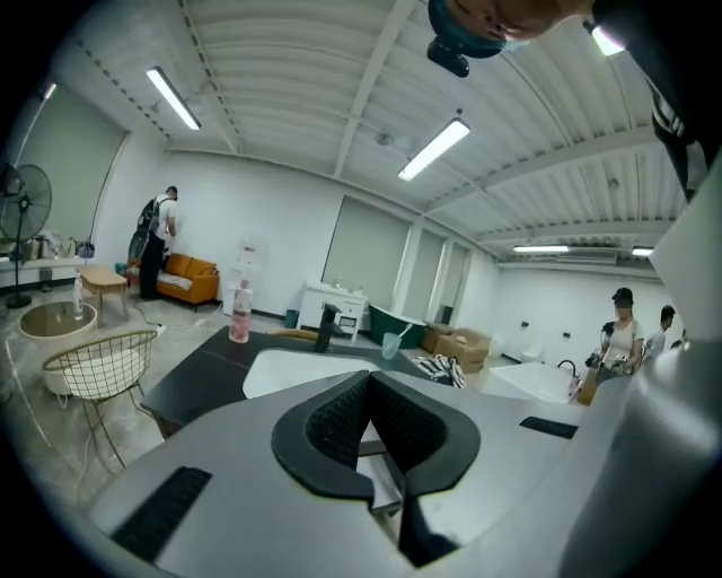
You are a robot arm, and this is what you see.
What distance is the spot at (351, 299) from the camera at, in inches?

103.7 in

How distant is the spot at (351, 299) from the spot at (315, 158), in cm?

241.3 cm

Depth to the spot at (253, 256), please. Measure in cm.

233.0 cm

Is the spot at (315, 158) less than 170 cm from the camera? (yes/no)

no

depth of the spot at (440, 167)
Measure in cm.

198.4 cm

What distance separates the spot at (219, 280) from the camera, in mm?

2409 mm

